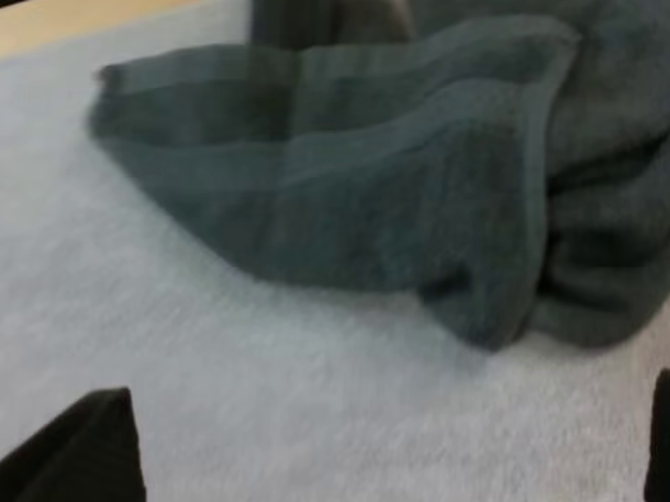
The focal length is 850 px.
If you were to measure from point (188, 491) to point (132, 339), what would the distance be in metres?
0.086

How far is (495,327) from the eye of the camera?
31.2cm

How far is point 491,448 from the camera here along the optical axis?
0.325 meters

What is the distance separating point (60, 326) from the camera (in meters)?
0.444

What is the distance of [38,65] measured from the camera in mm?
543

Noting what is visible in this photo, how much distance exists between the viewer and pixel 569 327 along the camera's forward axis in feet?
1.051

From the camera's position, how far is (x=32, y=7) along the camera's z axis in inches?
22.39

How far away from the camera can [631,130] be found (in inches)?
11.97

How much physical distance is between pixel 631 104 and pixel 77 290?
290mm

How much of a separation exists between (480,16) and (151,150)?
169mm

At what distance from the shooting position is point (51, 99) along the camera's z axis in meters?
0.525

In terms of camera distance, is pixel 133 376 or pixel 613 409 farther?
pixel 133 376

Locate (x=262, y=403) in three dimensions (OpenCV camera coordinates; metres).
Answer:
(-0.032, 0.067, 0.375)

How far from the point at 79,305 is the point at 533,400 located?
242 mm

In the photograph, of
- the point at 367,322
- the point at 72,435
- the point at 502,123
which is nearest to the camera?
the point at 72,435

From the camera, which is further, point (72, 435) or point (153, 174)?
point (153, 174)

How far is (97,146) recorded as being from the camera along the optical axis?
48.9 centimetres

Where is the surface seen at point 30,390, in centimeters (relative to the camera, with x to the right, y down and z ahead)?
(-15.4, 7.1, 43.5)

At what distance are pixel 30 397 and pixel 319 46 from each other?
0.745 feet

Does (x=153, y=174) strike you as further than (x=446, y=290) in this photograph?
Yes

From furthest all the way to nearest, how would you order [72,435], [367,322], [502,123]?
[367,322]
[502,123]
[72,435]

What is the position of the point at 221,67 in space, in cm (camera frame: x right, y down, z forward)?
(-5.3, -8.6, 40.0)

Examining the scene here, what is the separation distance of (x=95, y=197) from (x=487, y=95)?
25.2cm
